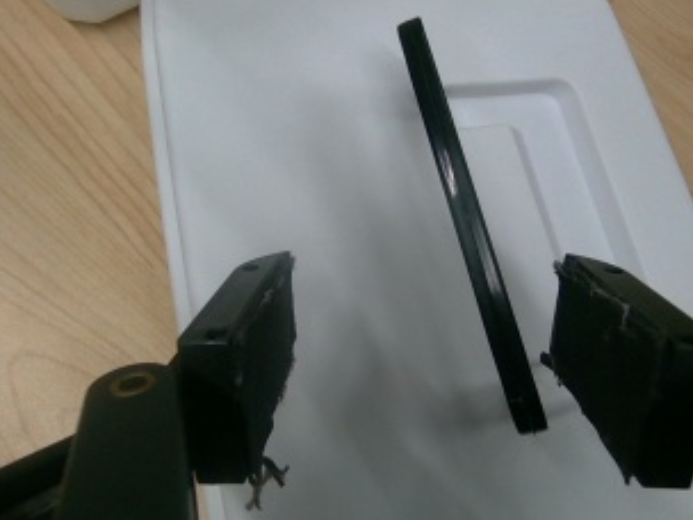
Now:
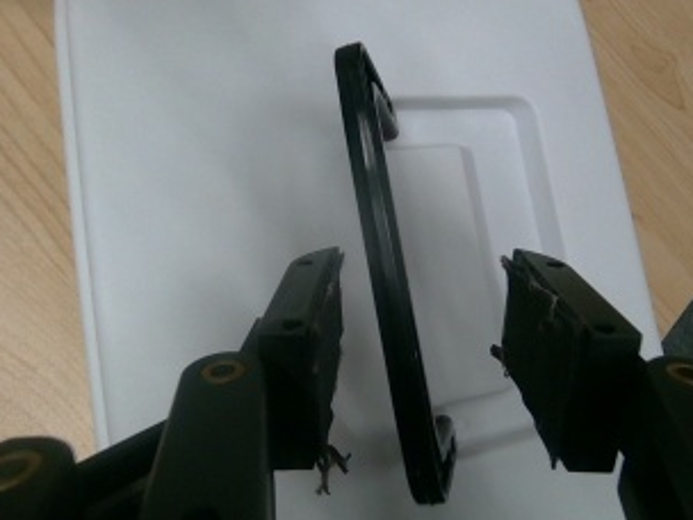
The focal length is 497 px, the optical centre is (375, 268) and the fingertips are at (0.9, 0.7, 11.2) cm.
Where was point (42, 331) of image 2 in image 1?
[135, 320]
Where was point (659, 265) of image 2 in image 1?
out of view
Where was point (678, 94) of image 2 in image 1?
out of view
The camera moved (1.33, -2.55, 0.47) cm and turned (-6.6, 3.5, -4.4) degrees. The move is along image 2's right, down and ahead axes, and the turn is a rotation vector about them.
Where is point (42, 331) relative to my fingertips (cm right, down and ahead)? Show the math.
Match in image 1: (135, 320)
Lens distortion: small
Without the rotation = (135, 320) rotated by (6.6, -3.5, 4.4) degrees = (96, 243)
Disparity in y = 243 - 331 = -88 px
Pixels from centre = 243 - 268 = -25 px
Depth = (focal length * move down - pixels from centre * move ahead) / disparity = (497 * (-2.55) - (-25) * 0.47) / (-88) = (-1267.35 - (-11.75)) / (-88) = -1255.6 / (-88) = 14.3 cm
Right of the camera = (x - centre x) * depth / focal length = (42 - 375) * 14.3 / 497 = -9.6 cm
Down from the camera = (y - centre y) * depth / focal length = (331 - 268) * 14.3 / 497 = 1.8 cm
Offset = (right, down, depth) - fingertips = (-9.6, 1.8, 14.3) - (0.9, 0.7, 11.2) = (-10.5, 1.1, 3.1) cm
Between the fingers? no
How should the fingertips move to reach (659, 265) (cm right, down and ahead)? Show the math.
Match in image 1: out of view, so can't triangulate
Estimated depth ~ 21.3 cm
Right of the camera = (x - centre x) * depth / focal length = (659 - 375) * 21.3 / 497 = 12.2 cm
Down from the camera = (y - centre y) * depth / focal length = (265 - 268) * 21.3 / 497 = -0.1 cm
Offset = (right, down, depth) - fingertips = (12.2, -0.1, 21.3) - (0.9, 0.7, 11.2) = (11.3, -0.8, 10.1) cm
Between the fingers? no
